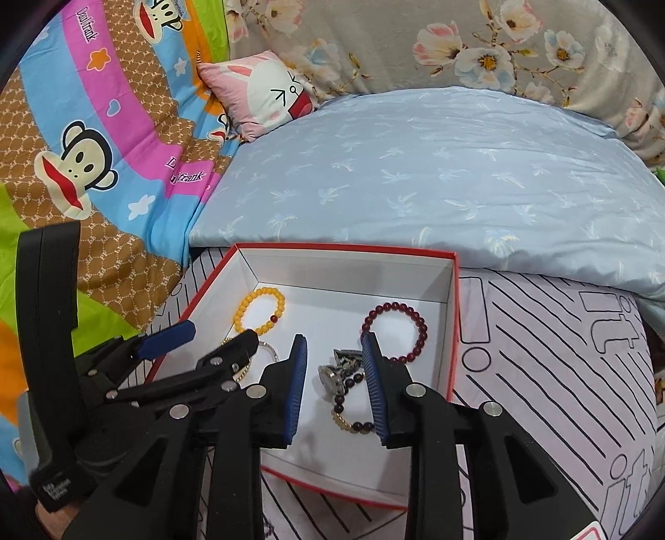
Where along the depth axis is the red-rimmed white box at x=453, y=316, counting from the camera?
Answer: ~16.2 centimetres
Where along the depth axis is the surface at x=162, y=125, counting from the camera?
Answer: ~45.2 centimetres
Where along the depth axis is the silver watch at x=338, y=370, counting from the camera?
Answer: ~19.8 centimetres
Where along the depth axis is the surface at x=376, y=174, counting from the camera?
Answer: ~36.0 centimetres
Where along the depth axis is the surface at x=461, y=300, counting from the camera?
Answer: ~22.7 centimetres
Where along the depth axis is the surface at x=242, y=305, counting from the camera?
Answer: ~28.6 centimetres
